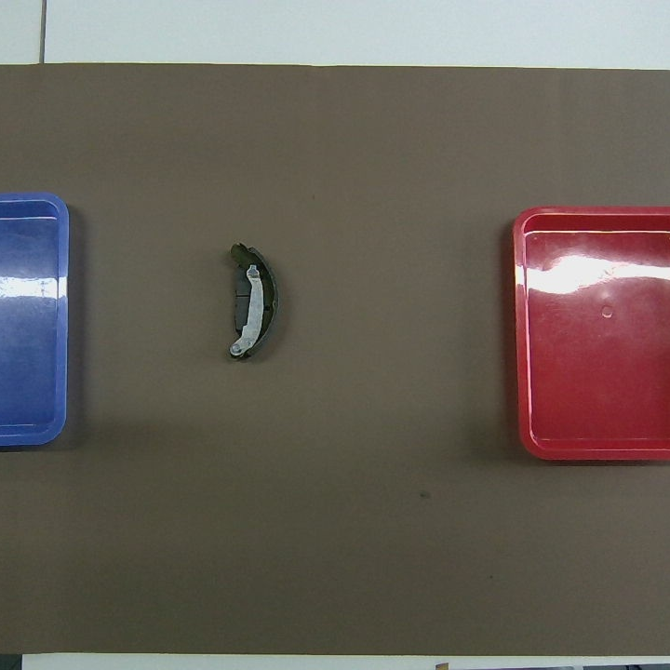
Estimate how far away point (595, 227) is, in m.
0.87
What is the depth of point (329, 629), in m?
0.81
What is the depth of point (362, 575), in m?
0.82
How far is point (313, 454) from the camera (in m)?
0.84
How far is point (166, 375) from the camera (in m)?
0.85
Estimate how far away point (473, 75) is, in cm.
89.4
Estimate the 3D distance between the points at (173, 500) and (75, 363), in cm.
22.3
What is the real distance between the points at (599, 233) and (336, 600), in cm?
60.3
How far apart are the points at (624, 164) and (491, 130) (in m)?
0.19
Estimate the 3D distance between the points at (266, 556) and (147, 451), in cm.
20.7
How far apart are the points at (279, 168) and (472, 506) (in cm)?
52.5
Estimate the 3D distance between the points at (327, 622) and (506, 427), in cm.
34.3
